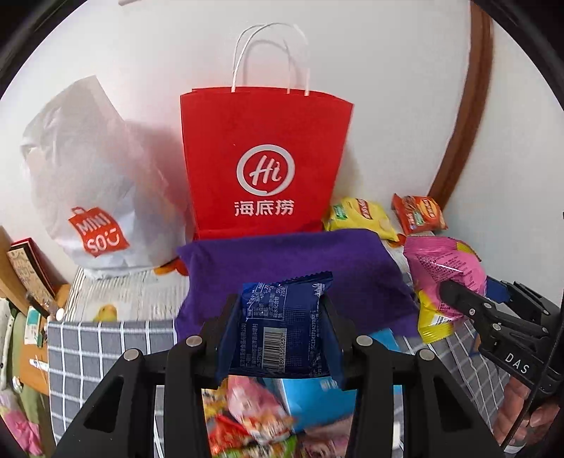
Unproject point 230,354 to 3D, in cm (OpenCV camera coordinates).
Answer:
(-2.0, 4.7, 8.3)

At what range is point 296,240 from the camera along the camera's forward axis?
1.270 ft

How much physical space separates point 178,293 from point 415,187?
0.68 metres

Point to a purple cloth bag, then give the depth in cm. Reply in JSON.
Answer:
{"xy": [292, 267], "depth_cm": 37.0}

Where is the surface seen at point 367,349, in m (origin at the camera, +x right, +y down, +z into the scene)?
(0.032, 0.038, 0.067)

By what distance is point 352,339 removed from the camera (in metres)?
0.07

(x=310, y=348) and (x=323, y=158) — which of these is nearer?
(x=310, y=348)

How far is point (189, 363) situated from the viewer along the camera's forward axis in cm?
6.0

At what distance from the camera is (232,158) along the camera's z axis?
0.905ft

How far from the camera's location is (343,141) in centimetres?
28.1

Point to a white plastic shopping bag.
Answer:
(92, 197)

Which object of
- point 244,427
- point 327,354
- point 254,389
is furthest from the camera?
point 254,389

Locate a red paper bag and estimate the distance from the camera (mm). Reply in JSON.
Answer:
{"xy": [264, 162], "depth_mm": 290}

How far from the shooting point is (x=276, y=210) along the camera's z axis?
0.35 m

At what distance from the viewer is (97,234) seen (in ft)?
0.80

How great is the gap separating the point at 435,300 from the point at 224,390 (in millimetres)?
215

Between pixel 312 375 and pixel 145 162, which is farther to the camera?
pixel 145 162

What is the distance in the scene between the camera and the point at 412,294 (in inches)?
12.02

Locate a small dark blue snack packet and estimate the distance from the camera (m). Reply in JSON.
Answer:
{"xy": [287, 331], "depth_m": 0.099}

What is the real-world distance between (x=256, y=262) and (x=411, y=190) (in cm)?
51.5

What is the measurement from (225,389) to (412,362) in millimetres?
188
